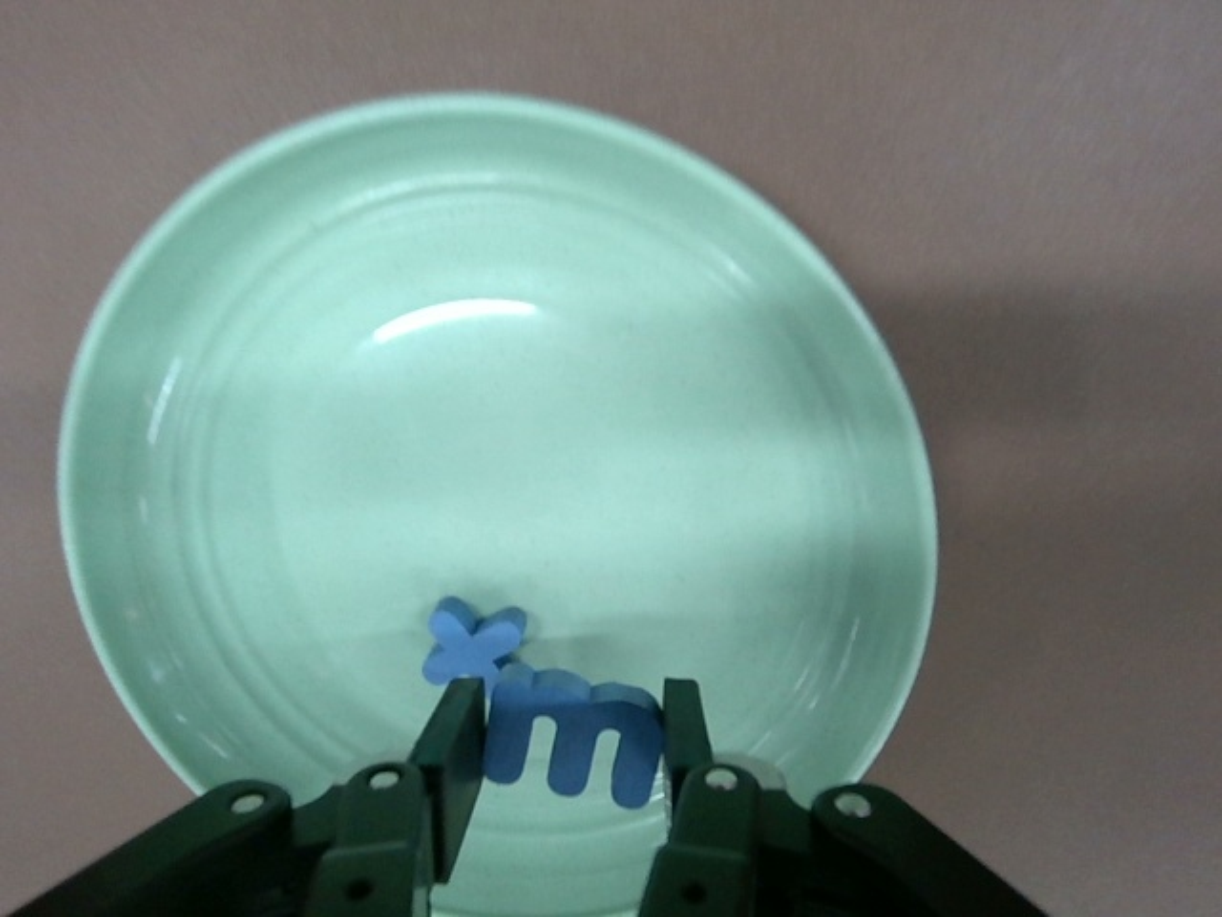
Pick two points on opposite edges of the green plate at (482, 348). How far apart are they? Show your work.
Real size ~ 18.8 cm
Opposite edges: (62, 446), (923, 449)
Size in pixels = sqrt((923 - 62)**2 + (449 - 446)**2) = 861 px
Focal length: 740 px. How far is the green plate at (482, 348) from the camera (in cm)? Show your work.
Distance = focal length * real size / size in pixels = 740 * 18.8 / 861 = 16.2 cm
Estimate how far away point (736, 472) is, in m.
0.177
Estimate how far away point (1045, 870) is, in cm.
20.4
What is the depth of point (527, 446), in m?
0.181
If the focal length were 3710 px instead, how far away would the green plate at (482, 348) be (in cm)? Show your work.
Distance = focal length * real size / size in pixels = 3710 * 18.8 / 861 = 81.0 cm
